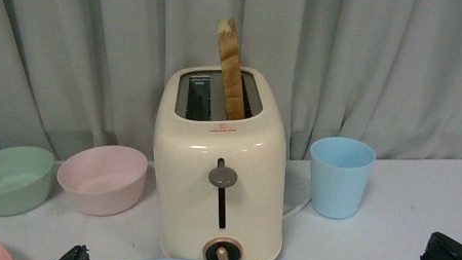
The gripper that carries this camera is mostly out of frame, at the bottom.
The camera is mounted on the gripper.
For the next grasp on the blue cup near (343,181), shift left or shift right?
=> Right, I think.
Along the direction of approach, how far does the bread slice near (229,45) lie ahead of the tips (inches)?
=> Estimated 12.8 in.
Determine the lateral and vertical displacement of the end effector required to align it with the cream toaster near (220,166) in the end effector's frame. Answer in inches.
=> You'd move 0.1 in right and 4.5 in down.
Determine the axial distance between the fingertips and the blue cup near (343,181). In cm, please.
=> About 32.0 cm, forward only.
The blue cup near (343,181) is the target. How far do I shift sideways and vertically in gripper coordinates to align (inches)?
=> You'd move 5.9 in right and 7.6 in down.
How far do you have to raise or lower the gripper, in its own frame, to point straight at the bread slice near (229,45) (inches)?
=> It's 1.5 in down in the gripper's frame.
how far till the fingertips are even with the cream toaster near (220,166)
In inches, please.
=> Roughly 8.8 in.
